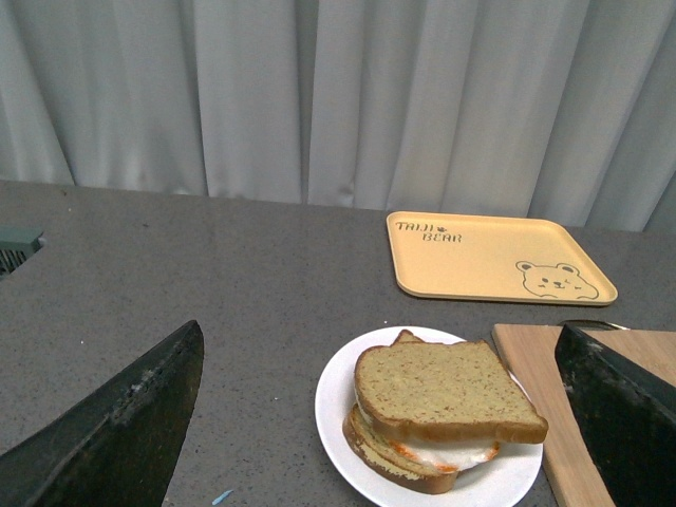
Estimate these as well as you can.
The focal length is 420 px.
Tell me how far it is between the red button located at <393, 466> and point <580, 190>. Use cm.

can't see any red button

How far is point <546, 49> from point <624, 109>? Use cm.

16.6

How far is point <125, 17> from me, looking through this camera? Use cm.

60.6

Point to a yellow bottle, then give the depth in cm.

can't see any yellow bottle

